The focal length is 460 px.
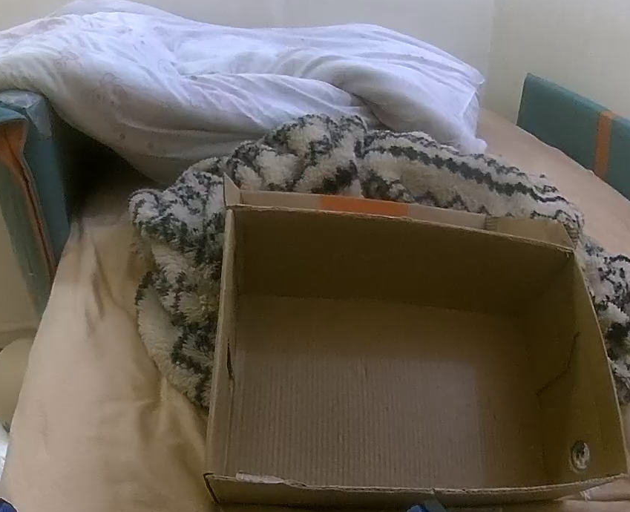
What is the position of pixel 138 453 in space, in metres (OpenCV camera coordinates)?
(-0.128, 0.143, 0.293)

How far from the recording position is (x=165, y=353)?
36.0 cm

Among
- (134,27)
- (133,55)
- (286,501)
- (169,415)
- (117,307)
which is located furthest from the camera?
(134,27)

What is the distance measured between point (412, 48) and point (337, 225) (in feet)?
3.866

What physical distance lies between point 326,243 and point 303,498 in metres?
0.182

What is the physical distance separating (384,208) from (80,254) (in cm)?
37.2

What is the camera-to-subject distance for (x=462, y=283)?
38.3 cm

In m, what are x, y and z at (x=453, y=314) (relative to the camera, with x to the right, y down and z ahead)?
(0.130, 0.049, 0.411)

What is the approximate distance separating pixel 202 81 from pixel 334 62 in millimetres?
275

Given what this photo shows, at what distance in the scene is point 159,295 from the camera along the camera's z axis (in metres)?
0.395

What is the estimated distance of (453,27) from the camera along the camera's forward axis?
1737 millimetres

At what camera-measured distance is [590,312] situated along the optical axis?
1.029 feet

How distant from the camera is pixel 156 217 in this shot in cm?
42.3

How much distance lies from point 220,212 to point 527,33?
5.765 feet

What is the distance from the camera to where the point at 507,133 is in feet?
4.650

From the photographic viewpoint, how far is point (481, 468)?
320mm

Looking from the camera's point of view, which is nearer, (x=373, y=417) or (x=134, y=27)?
(x=373, y=417)

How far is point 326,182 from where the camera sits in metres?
0.524

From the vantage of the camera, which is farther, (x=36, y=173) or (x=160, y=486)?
(x=36, y=173)

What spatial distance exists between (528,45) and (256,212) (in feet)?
5.967

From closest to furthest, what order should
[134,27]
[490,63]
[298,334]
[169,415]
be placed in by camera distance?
[169,415]
[298,334]
[134,27]
[490,63]

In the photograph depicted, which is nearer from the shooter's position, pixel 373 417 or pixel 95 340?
pixel 373 417

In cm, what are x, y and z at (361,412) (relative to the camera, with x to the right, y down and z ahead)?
(3.9, 11.8, 33.8)
